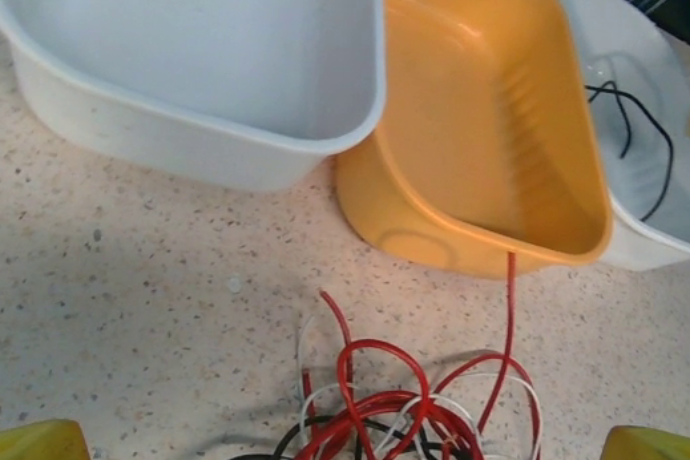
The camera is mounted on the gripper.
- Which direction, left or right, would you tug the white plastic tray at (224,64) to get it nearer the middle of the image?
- right
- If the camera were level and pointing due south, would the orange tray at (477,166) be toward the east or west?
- west
